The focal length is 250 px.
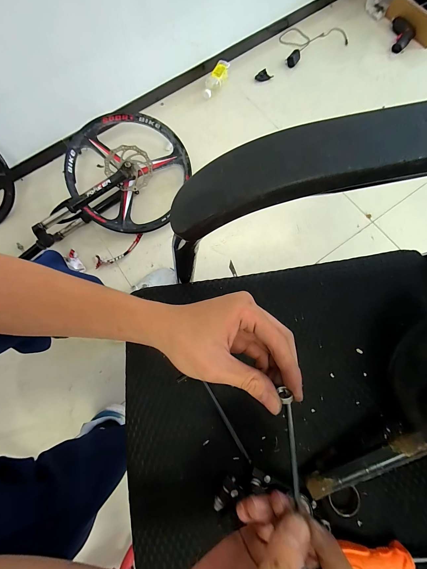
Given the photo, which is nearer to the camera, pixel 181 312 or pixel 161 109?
pixel 181 312

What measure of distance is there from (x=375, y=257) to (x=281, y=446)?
28.4cm

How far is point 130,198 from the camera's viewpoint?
826mm

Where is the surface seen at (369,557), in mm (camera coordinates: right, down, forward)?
(152, 266, 246)

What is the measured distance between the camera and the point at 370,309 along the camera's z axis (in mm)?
323

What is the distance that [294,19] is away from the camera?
3.459 feet

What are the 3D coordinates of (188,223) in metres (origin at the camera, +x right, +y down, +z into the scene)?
(-0.019, -0.046, 0.183)

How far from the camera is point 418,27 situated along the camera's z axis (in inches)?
39.14

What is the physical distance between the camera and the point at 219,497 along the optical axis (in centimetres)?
26.4

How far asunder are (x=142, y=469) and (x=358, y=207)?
91.3 cm

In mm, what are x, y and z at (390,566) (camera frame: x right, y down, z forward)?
(171, 271, 243)

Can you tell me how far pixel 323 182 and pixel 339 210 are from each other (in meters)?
0.788

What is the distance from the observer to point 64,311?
218 millimetres

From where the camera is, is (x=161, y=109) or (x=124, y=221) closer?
(x=124, y=221)

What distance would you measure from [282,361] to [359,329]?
182 millimetres

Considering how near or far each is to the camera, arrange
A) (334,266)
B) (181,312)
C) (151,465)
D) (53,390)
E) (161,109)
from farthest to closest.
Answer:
1. (161,109)
2. (53,390)
3. (334,266)
4. (151,465)
5. (181,312)

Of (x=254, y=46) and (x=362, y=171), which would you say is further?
(x=254, y=46)

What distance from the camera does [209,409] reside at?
0.298 meters

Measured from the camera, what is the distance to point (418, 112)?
14.8cm

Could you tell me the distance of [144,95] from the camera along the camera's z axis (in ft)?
3.165

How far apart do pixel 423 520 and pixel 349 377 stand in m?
0.152

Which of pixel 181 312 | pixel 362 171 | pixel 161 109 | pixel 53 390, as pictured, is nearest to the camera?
pixel 362 171

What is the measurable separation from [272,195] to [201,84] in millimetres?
1164
